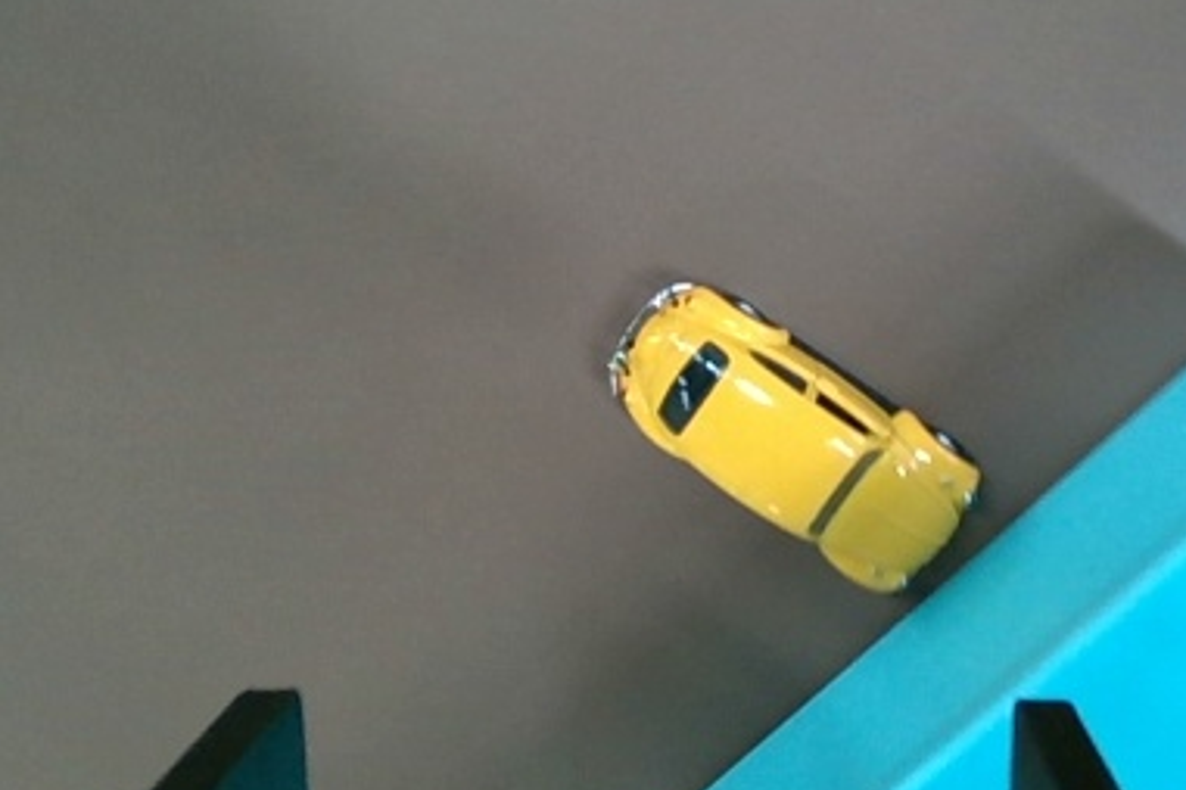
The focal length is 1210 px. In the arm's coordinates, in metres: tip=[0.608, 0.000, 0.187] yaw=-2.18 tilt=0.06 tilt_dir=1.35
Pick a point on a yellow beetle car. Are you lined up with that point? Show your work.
Yellow beetle car: pixel (723, 390)
Spot straight below the gripper: (737, 423)
Gap right in the picture ~ -0.004 m
Gap up in the picture ~ 0.009 m
Picture right, in the arm's axes = (cos(yaw), sin(yaw)) = (cos(-2.18), sin(-2.18)) = (-0.572, -0.820)
Picture up, in the arm's axes = (-sin(yaw), cos(yaw)) = (0.820, -0.572)
Move = gap right * picture right + gap up * picture up = -0.004 * (-0.572, -0.820) + 0.009 * (0.820, -0.572) = (0.010, -0.002) m
Target = tip + move = (0.608, 0.000) + (0.010, -0.002) = (0.618, -0.002) m
Length of the move = sqrt(0.010**2 + (-0.002)**2) = 0.010 m
Lined up (within 0.02 m)? 0.010 < 0.02, so yes
